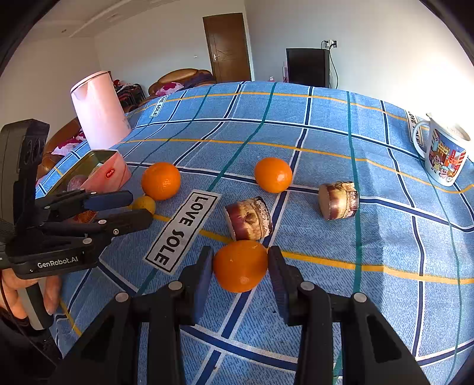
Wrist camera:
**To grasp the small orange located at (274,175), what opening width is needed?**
0.038m

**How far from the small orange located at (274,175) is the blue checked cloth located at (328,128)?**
0.185m

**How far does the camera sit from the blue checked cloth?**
0.266m

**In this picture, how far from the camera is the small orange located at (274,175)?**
0.168m

